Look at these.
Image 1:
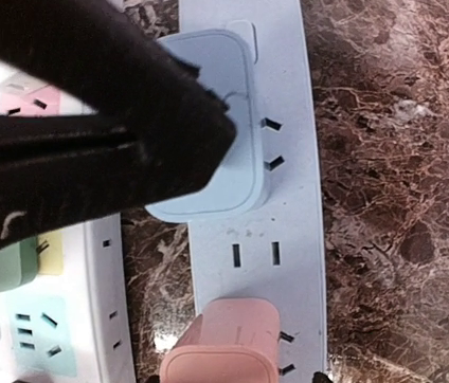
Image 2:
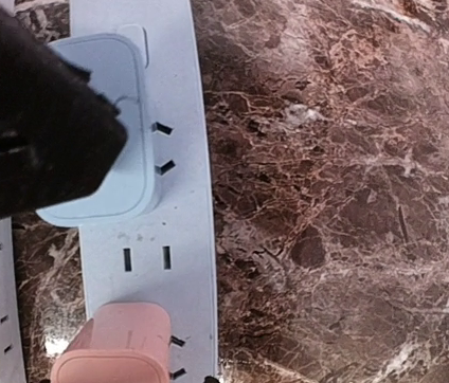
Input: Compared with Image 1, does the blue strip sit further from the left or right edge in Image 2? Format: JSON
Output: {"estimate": "right"}
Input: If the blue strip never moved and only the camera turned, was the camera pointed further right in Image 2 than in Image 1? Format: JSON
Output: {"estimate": "yes"}
